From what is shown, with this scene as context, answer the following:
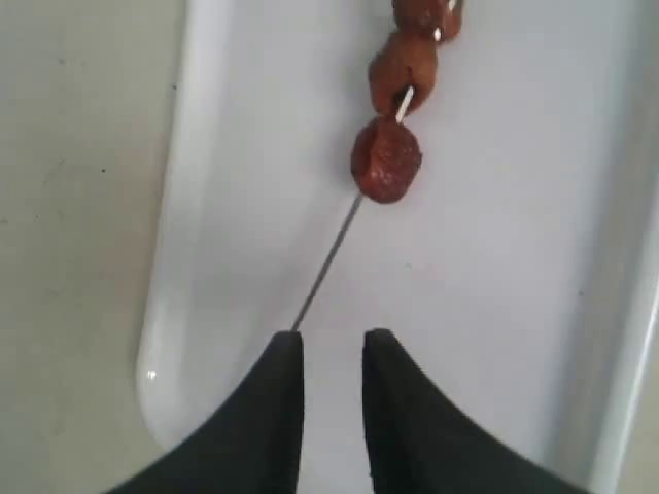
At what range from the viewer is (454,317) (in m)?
0.167

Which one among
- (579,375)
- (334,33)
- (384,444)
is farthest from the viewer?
(334,33)

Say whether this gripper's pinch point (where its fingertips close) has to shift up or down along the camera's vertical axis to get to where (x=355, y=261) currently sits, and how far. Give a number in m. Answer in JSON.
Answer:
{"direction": "up", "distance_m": 0.021}

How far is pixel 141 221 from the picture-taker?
0.821 ft

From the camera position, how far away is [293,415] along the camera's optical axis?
98 mm

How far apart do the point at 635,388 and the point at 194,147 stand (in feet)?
0.607

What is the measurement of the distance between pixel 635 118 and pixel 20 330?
0.327 metres

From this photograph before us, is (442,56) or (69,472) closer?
(442,56)

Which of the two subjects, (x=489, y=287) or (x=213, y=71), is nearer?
(x=489, y=287)

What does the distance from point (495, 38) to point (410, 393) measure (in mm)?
119

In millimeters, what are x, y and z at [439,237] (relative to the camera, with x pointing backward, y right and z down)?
(-170, 37, 3)

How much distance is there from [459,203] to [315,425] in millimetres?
101

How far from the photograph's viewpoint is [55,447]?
285 mm

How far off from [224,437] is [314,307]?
4.82 inches

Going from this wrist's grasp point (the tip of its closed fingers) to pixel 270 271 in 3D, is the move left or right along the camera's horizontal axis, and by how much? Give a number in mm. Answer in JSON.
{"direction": "left", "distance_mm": 25}

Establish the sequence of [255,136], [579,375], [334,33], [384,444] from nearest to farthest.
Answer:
[384,444]
[579,375]
[334,33]
[255,136]

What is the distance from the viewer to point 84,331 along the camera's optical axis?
0.893 feet

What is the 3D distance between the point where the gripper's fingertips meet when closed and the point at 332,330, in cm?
7.2

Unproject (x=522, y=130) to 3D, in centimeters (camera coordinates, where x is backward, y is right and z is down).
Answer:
(-15.6, 5.9, -3.0)

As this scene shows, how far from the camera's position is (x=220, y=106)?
221mm

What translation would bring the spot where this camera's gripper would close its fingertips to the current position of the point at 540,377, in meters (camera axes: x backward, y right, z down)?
(-0.034, 0.062, 0.012)

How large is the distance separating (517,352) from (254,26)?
0.522 feet

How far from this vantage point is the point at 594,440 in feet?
0.473

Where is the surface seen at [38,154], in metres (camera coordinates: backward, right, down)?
(-0.297, -0.167, -0.042)

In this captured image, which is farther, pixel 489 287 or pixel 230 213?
pixel 230 213

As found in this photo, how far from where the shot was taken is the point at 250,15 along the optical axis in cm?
21.1

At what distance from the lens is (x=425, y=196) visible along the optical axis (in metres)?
0.172
